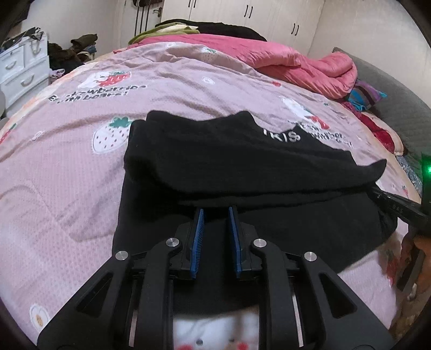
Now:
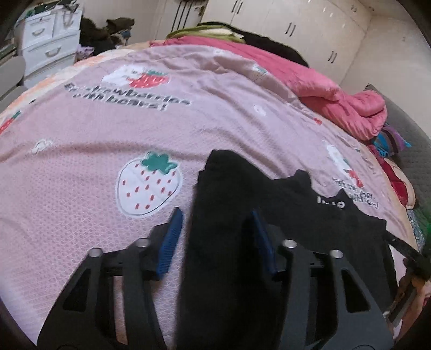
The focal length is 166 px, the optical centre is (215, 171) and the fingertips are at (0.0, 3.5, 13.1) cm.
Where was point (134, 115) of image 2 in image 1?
[104, 102]
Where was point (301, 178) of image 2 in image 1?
[242, 117]
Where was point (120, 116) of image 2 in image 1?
[93, 105]
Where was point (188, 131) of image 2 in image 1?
[143, 102]
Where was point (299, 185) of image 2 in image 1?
[240, 123]
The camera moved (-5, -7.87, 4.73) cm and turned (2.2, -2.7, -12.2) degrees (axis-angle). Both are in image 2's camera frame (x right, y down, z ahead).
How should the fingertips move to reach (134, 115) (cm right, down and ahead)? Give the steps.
Same point in image 1: (104, 102)
Lens distortion: too large to triangulate
Depth by eye ~ 20.1 cm
Right of the camera ~ -11.2 cm
Down from the camera ~ -7.8 cm
Offset = (right, down, depth) - fingertips = (-11.2, -7.8, 20.1) - (0.0, 3.5, 13.1) = (-11.2, -11.3, 7.0) cm
Between the fingers? no
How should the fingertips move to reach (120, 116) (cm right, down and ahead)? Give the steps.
Same point in image 1: (93, 105)
Lens distortion: too large to triangulate
Depth by eye ~ 18.9 cm
Right of the camera ~ -12.9 cm
Down from the camera ~ -7.3 cm
Offset = (right, down, depth) - fingertips = (-12.9, -7.3, 18.9) - (0.0, 3.5, 13.1) = (-12.9, -10.8, 5.8) cm
Between the fingers? no
